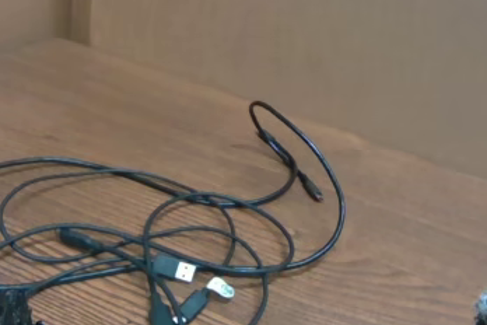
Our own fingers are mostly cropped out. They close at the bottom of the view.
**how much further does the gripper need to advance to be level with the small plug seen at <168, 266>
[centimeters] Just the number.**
19.2

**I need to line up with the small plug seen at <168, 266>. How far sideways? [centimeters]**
left 6.5

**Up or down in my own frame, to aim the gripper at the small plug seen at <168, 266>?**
down

